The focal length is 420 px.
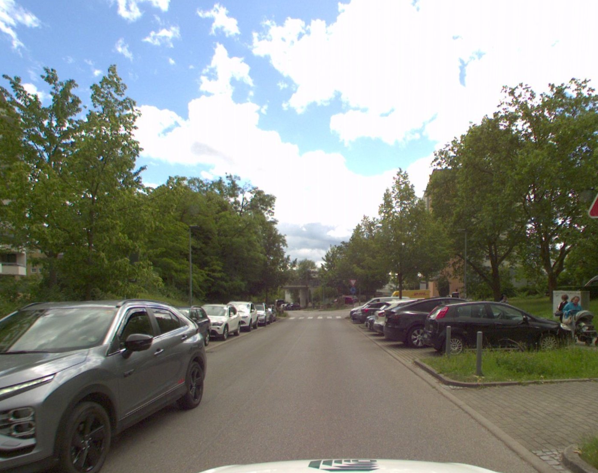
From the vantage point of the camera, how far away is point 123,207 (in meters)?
10.3

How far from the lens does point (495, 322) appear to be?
10.5m

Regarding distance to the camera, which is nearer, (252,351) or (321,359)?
(321,359)

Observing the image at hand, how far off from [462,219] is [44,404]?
3698 centimetres

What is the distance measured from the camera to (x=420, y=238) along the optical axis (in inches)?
954

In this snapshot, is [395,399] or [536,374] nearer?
[395,399]

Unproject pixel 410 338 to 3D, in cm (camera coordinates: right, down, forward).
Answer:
(359, 321, 1282)

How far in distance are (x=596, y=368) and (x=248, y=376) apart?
6.88 m

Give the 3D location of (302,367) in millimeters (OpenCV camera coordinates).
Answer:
(93, 3113, 9804)

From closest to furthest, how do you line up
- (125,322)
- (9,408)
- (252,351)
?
(9,408) → (125,322) → (252,351)

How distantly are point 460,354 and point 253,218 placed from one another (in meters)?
29.3

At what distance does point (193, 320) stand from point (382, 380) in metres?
3.79

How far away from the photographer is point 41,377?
3641 mm

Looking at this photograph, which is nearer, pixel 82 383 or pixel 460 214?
pixel 82 383

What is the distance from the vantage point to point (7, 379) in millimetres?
3589

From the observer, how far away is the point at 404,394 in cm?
640

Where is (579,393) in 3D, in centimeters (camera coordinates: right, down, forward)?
(427, 232, 571)

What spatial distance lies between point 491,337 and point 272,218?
40744 mm

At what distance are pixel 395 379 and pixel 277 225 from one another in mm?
43670

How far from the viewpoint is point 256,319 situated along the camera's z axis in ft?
84.8

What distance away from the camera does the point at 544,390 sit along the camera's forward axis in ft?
19.9

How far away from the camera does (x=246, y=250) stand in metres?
38.1

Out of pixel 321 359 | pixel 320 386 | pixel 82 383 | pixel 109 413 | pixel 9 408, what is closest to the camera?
pixel 9 408
